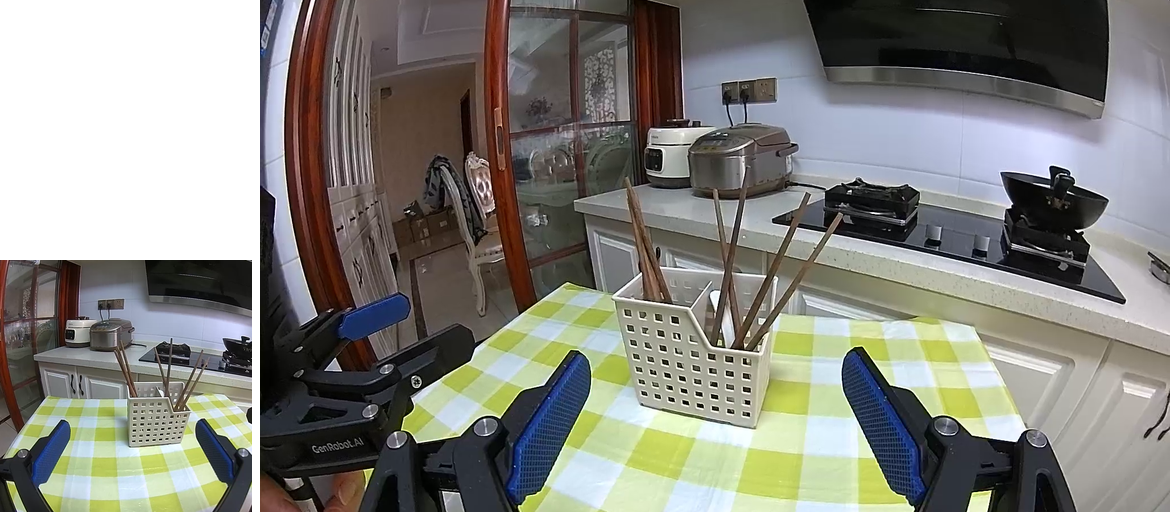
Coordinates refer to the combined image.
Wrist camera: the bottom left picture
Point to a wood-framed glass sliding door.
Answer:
(17, 327)

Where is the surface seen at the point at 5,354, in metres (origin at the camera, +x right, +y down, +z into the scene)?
(-0.852, -0.206, 0.806)

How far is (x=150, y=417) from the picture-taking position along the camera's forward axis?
331 millimetres

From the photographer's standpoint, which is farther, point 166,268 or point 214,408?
point 166,268

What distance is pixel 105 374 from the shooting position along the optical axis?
81.5 centimetres

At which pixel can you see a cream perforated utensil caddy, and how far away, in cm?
(154, 422), 33.4 cm

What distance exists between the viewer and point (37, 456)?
73 millimetres

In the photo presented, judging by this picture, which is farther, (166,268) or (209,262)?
(166,268)

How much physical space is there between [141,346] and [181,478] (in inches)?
40.72

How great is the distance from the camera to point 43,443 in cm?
8.4

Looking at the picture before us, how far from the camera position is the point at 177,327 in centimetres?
110.6

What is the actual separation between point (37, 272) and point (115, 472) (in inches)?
57.95

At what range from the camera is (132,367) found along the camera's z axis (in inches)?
28.45

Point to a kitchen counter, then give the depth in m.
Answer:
[84, 354], 0.920 m

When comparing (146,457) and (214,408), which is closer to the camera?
(146,457)

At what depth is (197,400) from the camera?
58.9cm

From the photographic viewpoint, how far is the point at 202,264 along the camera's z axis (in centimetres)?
64.7

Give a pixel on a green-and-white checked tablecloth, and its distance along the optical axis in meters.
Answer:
(108, 468), 0.306 meters

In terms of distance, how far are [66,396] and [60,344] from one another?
66.0cm

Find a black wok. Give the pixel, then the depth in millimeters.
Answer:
[243, 347], 648 millimeters

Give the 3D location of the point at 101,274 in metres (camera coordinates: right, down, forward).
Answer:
(-0.240, -1.024, 1.126)

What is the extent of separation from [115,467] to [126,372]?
0.223 metres

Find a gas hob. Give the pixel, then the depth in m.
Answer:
[215,361], 0.818 m
